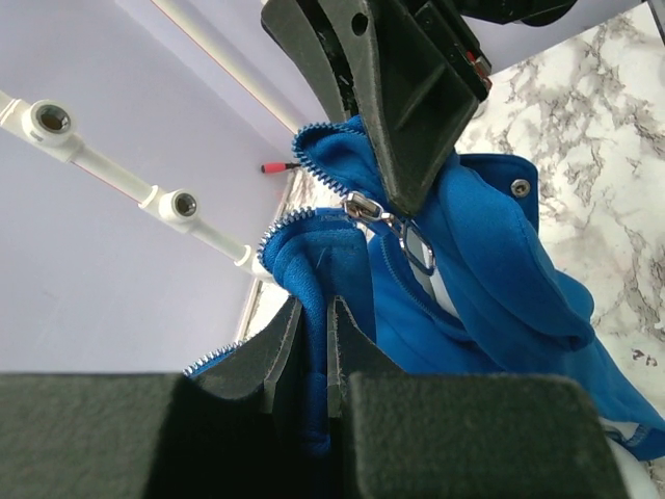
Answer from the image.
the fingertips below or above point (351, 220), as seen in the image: below
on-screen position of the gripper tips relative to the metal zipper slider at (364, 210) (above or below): below
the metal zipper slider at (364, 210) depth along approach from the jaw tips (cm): 3
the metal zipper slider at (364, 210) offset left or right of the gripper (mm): right: 17
